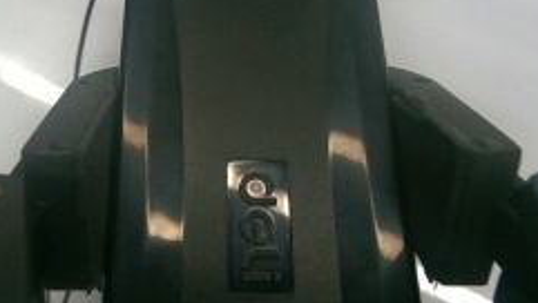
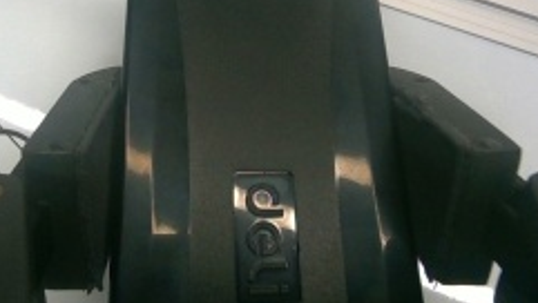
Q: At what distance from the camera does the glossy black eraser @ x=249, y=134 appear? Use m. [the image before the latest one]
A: 0.082 m
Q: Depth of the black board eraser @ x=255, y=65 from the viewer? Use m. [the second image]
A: 0.085 m
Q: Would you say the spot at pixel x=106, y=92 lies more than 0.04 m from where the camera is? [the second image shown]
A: yes
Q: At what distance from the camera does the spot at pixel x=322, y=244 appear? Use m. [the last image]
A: 0.079 m
